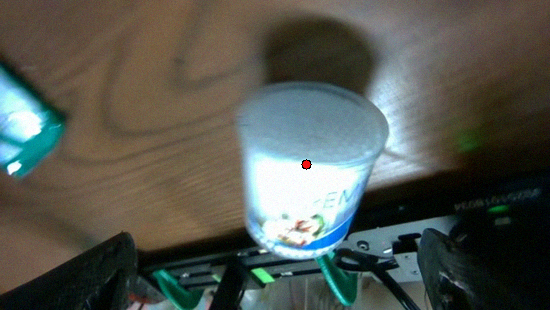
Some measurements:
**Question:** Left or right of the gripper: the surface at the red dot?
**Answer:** right

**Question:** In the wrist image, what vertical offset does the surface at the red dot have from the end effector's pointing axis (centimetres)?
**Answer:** 1.5 up

